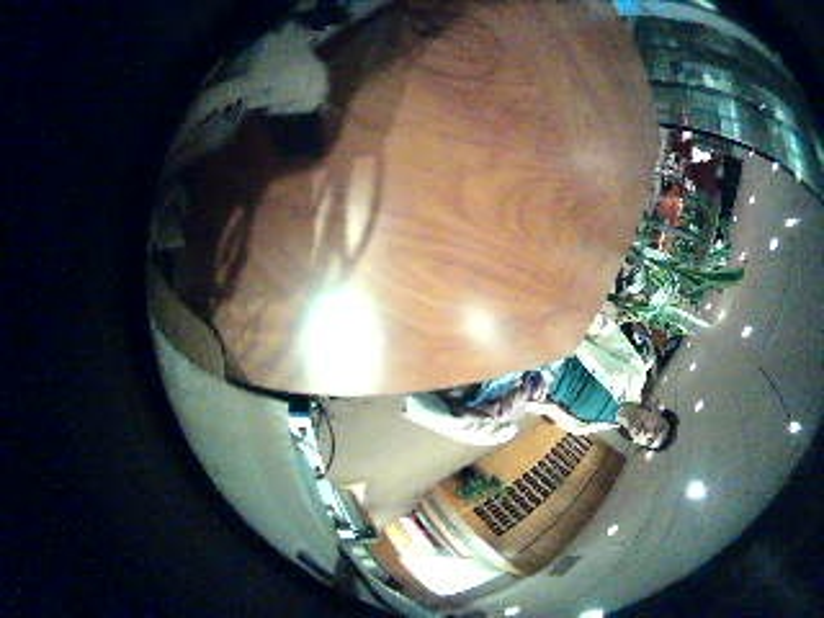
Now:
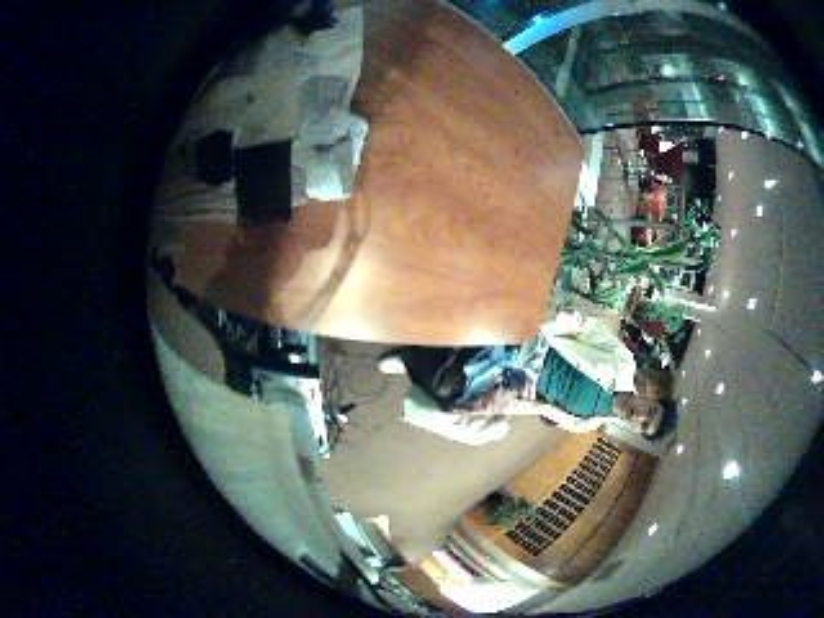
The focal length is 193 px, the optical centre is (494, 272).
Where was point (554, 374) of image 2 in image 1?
[567, 376]
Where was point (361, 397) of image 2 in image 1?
hidden
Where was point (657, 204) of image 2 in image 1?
[673, 209]
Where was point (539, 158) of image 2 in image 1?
[636, 139]
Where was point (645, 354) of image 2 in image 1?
hidden
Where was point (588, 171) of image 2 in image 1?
hidden
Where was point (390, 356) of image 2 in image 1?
hidden
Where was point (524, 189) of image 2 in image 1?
[622, 173]
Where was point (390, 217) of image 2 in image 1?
[464, 166]
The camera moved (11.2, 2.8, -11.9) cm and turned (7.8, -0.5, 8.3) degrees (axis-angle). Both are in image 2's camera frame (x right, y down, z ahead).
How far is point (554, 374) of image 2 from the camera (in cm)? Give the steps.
In image 1: (567, 376)
Lens distortion: too large to triangulate
Depth by eye ≈ 78.3 cm
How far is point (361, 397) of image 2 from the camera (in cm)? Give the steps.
In image 1: hidden, so can't triangulate
Depth by eye ≈ 87.8 cm
